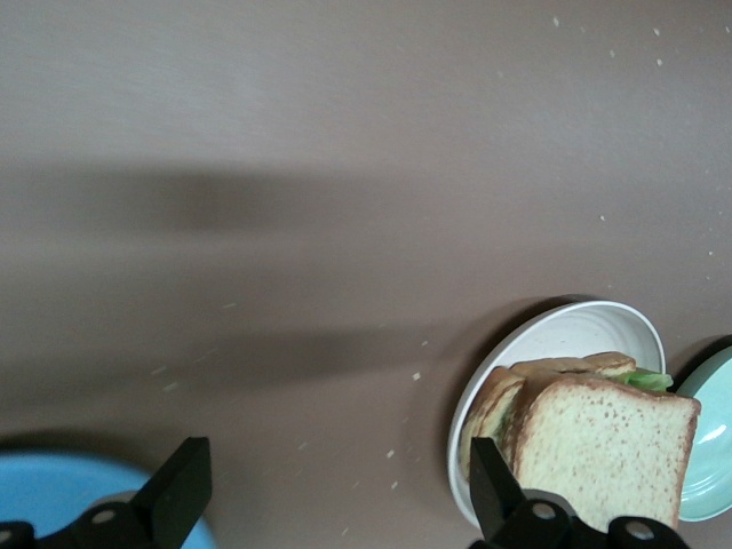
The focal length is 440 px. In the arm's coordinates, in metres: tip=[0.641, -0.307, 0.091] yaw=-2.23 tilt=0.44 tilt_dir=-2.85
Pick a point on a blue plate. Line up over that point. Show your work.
Blue plate: at (47, 486)
Where the gripper would land: (285, 329)
Gap right in the image: about -0.131 m
Gap up in the image: about -0.061 m
Image right, in the arm's axes = (cos(yaw), sin(yaw)) = (cos(-2.23), sin(-2.23)) = (-0.612, -0.790)
Image up, in the arm's axes = (-sin(yaw), cos(yaw)) = (0.790, -0.612)
Move = gap right * image right + gap up * image up = -0.131 * (-0.612, -0.790) + (-0.061) * (0.790, -0.612) = (0.032, 0.141) m
Target = tip + move = (0.641, -0.307) + (0.032, 0.141) = (0.673, -0.166) m
Distance to move = sqrt(0.032^2 + 0.141^2) = 0.145 m
Already lined up (within 0.02 m)? 0.145 >= 0.02, so no
